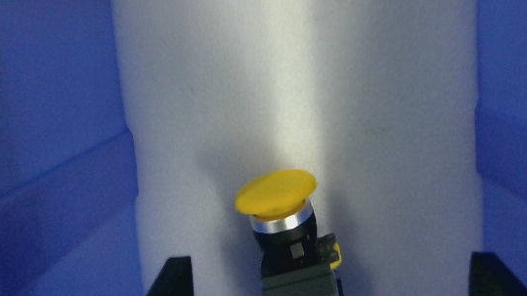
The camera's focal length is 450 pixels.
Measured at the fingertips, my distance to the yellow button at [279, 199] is 4.9 centimeters.
